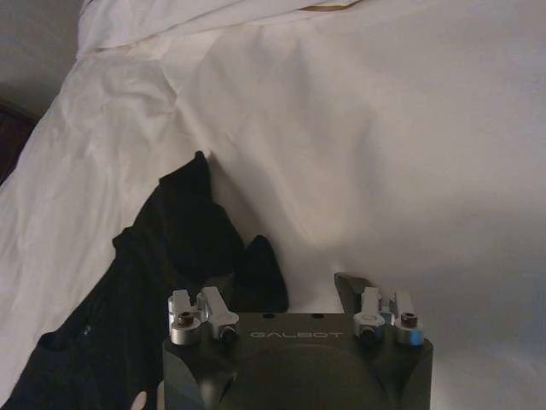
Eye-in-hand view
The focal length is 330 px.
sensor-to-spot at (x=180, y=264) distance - 265 millimeters.
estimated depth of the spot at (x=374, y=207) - 215 millimeters.
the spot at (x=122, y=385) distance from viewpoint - 313 millimeters.
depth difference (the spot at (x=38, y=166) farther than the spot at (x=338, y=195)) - 695 millimeters.
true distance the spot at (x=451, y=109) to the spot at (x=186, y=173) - 237 millimeters.
